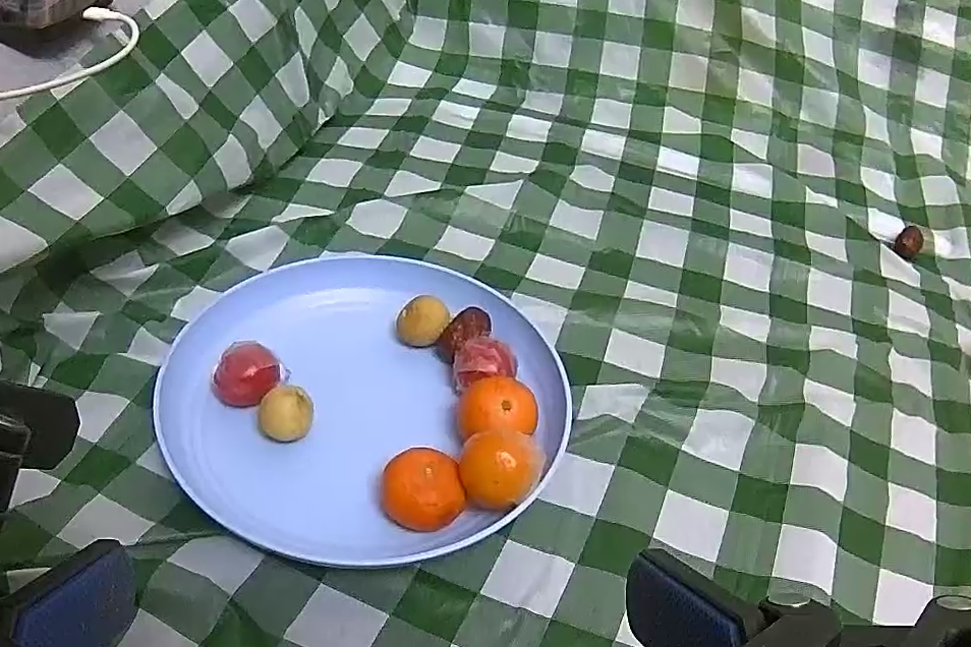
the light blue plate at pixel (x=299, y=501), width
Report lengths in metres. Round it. I'd put it at 0.20 metres.
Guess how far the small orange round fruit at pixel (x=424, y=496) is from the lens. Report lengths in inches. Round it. I'd say 12 inches.
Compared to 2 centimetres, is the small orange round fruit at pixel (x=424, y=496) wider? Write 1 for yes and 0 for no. 1
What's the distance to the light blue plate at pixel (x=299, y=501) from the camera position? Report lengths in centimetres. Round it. The light blue plate at pixel (x=299, y=501) sits about 34 centimetres away.
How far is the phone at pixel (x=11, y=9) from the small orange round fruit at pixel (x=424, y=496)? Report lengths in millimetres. It's about 363 millimetres.
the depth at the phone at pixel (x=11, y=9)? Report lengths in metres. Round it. I'd say 0.38 metres.
